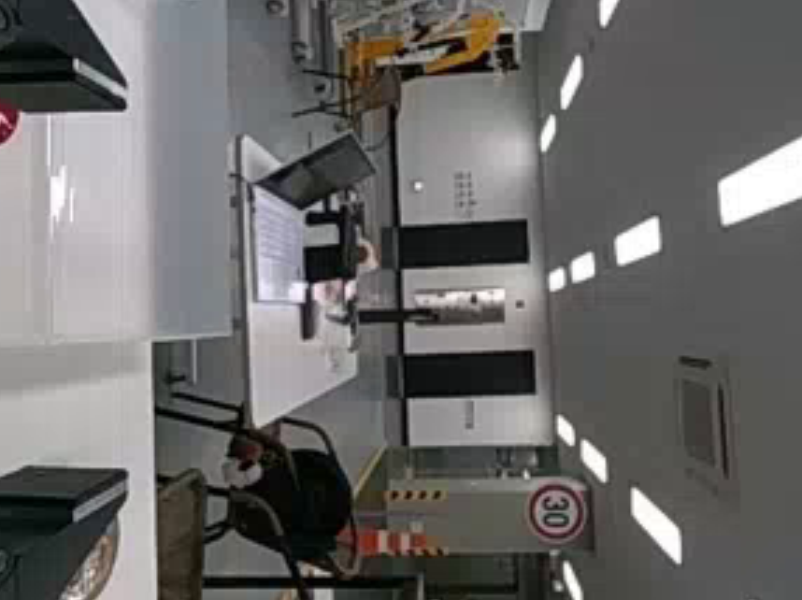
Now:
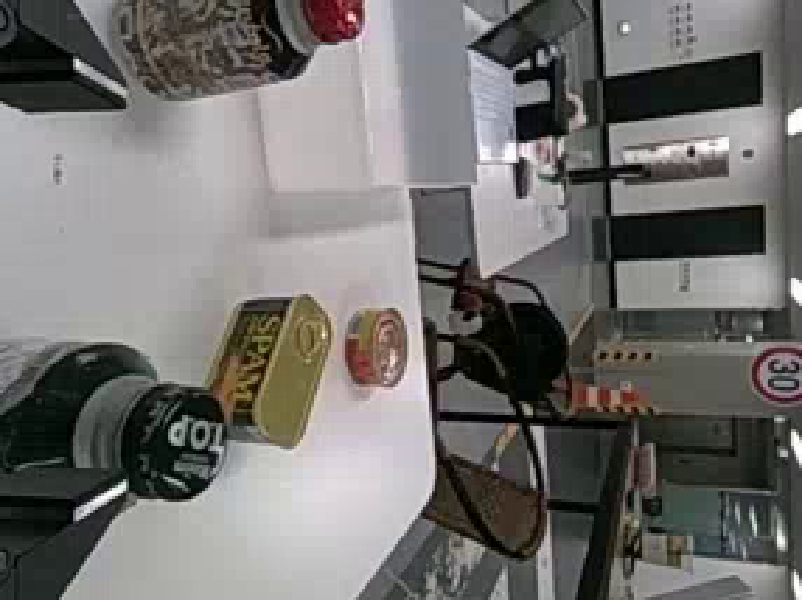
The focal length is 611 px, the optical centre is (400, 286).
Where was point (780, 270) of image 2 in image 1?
[550, 409]
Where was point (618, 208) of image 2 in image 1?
[410, 348]
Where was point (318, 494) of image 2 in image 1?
out of view
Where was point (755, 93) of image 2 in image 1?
[523, 253]
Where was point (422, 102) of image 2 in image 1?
[173, 237]
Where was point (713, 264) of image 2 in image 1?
[494, 403]
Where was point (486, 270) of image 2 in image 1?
[266, 416]
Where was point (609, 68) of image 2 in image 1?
[404, 219]
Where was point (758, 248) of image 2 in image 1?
[531, 388]
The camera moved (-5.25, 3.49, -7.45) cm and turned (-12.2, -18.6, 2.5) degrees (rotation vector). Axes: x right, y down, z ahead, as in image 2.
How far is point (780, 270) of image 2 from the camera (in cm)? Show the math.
In image 1: (550, 409)
Lens distortion: small
Corrected for the turn = (550, 409) rotated by (12.2, 18.6, -2.5) degrees = (786, 272)
Disparity in x = 786 - 780 = 6 px, too small to triangulate
Estimated depth ≈ 665.5 cm
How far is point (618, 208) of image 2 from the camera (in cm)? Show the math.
In image 1: (410, 348)
Lens distortion: small
Corrected for the turn = (410, 348) rotated by (12.2, 18.6, -2.5) degrees = (618, 211)
Disparity in y = 211 - 208 = 3 px, too small to triangulate
Estimated depth ≈ 711.9 cm
